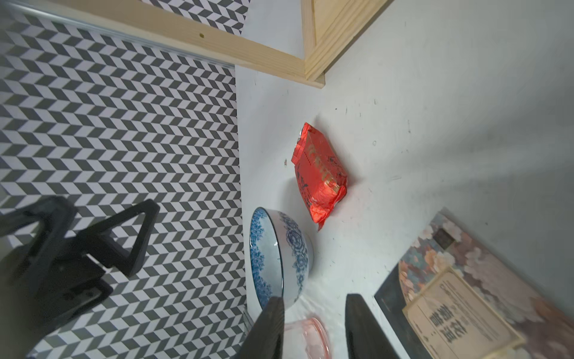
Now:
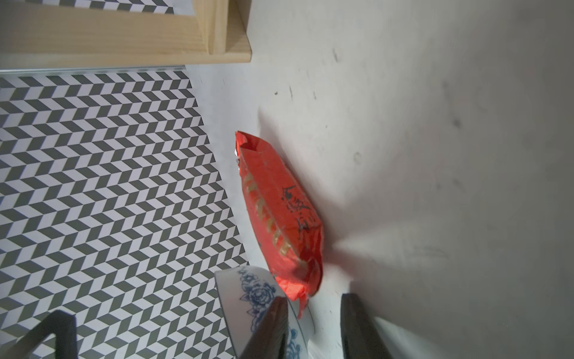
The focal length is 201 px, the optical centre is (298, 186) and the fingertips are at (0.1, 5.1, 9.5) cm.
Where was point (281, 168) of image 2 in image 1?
[328, 147]
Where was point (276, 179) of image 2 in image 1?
[326, 151]
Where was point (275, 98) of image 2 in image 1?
[334, 111]
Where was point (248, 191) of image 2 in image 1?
[311, 152]
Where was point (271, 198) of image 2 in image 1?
[322, 158]
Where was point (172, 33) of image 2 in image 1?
[293, 65]
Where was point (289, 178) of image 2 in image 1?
[332, 153]
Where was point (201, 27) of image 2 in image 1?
[306, 65]
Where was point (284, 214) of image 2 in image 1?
[329, 166]
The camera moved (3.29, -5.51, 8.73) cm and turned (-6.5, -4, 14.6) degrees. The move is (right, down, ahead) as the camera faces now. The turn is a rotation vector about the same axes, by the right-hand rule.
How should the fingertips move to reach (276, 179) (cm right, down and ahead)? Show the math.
Same point in image 1: (326, 151)
Lens distortion: small, but non-square pixels can throw off triangulation
Depth ≈ 9.9 cm
Right of the camera = (x − centre x) × depth ÷ focal length = (276 − 298) × 9.9 ÷ 201 = -1.1 cm
Down from the camera = (y − centre y) × depth ÷ focal length = (179 − 186) × 9.9 ÷ 201 = -0.3 cm
Offset = (right, down, depth) − fingertips = (-1.1, -0.3, 9.9) − (0.1, 5.1, 9.5) = (-1.2, -5.4, 0.4) cm
Would closing now pinch that exact spot? no
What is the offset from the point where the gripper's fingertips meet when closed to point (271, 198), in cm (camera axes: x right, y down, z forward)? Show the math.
Same point in image 1: (322, 158)
Lens distortion: small
Corrected for the turn = (322, 158) rotated by (6.5, 4, -14.6) degrees = (326, 127)
Shift in y = 127 − 198 = -71 px
Pixels from centre = 127 − 186 = -59 px
Depth = (focal length × move down − pixels from centre × move ahead) ÷ shift = (201 × (-5.51) − (-59) × 8.73) ÷ (-71) = (-1107.51 − (-515.07)) ÷ (-71) = -592.44 ÷ (-71) = 8.3 cm
Right of the camera = (x − centre x) × depth ÷ focal length = (271 − 298) × 8.3 ÷ 201 = -1.1 cm
Down from the camera = (y − centre y) × depth ÷ focal length = (198 − 186) × 8.3 ÷ 201 = 0.5 cm
Offset = (right, down, depth) − fingertips = (-1.1, 0.5, 8.3) − (0.1, 5.1, 9.5) = (-1.2, -4.6, -1.2) cm
Would closing now pinch that exact spot? no
